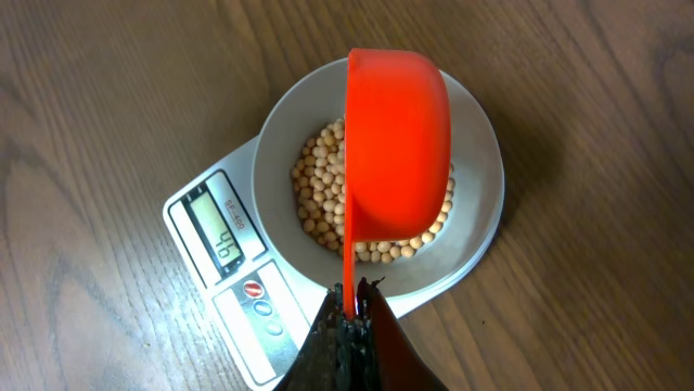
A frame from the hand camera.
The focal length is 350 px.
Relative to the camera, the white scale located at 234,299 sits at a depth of 0.24 m.
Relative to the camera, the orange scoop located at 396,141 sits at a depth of 0.09 m.
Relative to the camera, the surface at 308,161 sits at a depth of 0.20 m.
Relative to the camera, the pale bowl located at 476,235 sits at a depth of 0.16 m.
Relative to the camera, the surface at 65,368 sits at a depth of 0.27 m.
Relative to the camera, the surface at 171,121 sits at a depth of 0.28 m.
